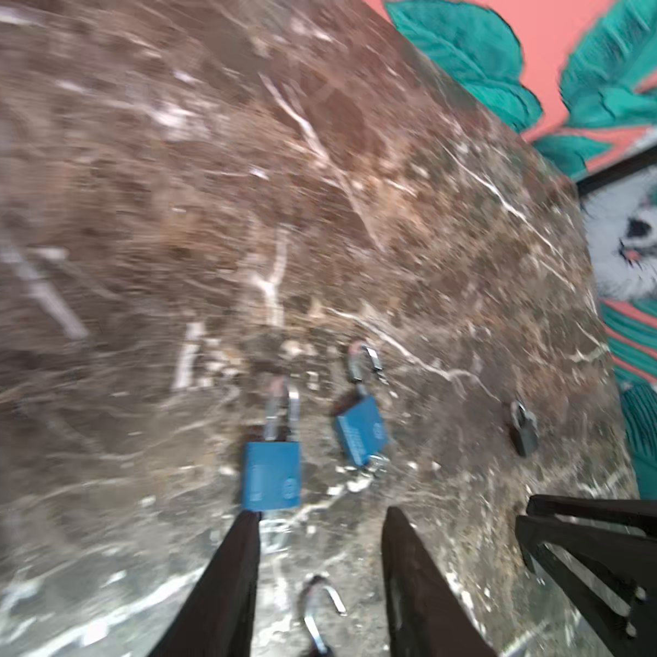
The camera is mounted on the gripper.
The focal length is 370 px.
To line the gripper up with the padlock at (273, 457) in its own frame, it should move 2.2 cm to the left and 7.7 cm down.
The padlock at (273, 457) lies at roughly 21.5 cm from the camera.
